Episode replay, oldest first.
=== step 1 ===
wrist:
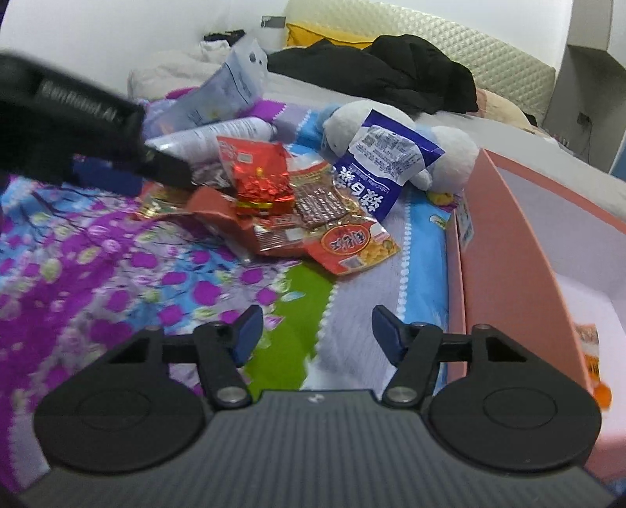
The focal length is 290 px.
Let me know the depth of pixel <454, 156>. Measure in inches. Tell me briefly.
Pixel <454, 156> has a depth from the camera of 13.3 in.
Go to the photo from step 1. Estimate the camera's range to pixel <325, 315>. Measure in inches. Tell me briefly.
Looking through the camera, pixel <325, 315> is about 8.4 in away.
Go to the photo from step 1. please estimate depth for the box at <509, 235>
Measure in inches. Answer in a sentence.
From the lens, the box at <509, 235> is about 6.4 in away.
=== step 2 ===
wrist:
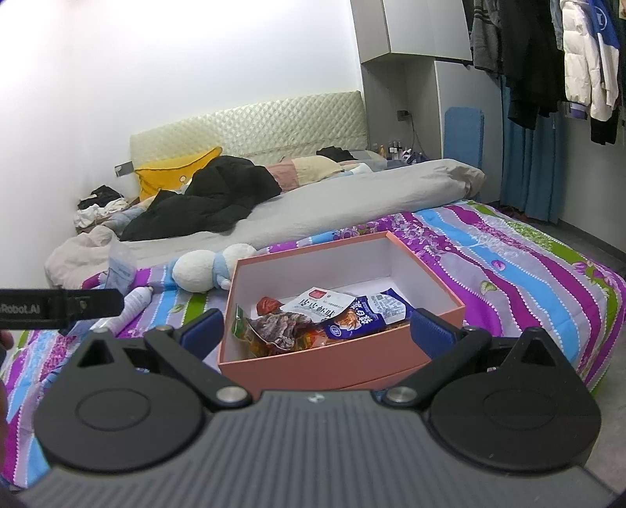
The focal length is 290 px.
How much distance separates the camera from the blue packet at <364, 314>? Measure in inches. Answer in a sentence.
From the lens, the blue packet at <364, 314> is about 20.0 in away.
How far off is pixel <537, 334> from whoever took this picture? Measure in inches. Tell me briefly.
Measured from the camera, pixel <537, 334> is 2.7 in away.
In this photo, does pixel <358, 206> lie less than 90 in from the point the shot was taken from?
yes
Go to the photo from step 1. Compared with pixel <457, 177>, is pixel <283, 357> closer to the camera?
yes
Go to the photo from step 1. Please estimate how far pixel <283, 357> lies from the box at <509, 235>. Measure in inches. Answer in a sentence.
Measured point to point, pixel <283, 357> and the box at <509, 235> are 6.8 in apart.
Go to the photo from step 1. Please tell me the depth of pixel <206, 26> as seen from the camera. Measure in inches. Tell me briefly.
Pixel <206, 26> has a depth from the camera of 54.4 in.
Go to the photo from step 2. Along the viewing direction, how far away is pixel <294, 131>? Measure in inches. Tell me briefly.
The distance from the camera to pixel <294, 131> is 80.4 in.
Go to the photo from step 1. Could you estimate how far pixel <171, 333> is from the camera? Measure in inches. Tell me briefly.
The camera is separated from pixel <171, 333> by 6.9 in.
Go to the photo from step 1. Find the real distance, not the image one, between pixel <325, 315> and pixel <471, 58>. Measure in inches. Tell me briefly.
Pixel <325, 315> and pixel <471, 58> are 74.6 in apart.
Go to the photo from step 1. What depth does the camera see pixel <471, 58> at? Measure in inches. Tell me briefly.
The camera depth at pixel <471, 58> is 52.9 in.
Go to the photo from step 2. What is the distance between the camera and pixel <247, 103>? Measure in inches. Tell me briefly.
Pixel <247, 103> sits 77.1 in from the camera.
